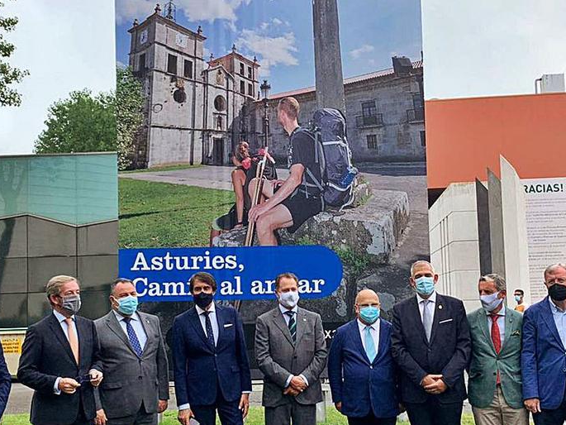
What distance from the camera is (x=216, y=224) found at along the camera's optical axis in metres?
9.79

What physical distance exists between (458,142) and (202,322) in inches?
1247

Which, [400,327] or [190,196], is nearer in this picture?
[400,327]

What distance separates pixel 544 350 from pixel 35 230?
60.7 ft

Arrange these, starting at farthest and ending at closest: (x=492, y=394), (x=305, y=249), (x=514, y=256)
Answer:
1. (x=514, y=256)
2. (x=305, y=249)
3. (x=492, y=394)

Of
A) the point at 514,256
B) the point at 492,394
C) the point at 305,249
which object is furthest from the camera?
the point at 514,256

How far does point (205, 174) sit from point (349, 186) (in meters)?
1.67

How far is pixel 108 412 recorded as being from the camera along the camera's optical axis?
6123 mm

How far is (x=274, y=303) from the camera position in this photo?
9.92 meters

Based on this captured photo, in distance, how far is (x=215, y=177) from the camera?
32.5 ft

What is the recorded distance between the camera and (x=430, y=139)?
36871 mm

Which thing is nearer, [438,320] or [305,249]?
[438,320]

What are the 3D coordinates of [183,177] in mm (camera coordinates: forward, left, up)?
(10107, 1167, 409)

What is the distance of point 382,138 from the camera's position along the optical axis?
32.8ft

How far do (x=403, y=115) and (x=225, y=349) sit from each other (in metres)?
4.73

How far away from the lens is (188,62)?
10.1 m

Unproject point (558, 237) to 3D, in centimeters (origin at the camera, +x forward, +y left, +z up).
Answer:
(3249, -1057, -96)

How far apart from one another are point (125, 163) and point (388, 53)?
3404mm

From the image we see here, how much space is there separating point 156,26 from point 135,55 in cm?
41

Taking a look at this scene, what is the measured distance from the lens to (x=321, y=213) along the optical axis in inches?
378

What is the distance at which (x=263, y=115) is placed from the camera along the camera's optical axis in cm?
1005

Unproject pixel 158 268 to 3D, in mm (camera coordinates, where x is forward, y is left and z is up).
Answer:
(9167, 1325, -594)
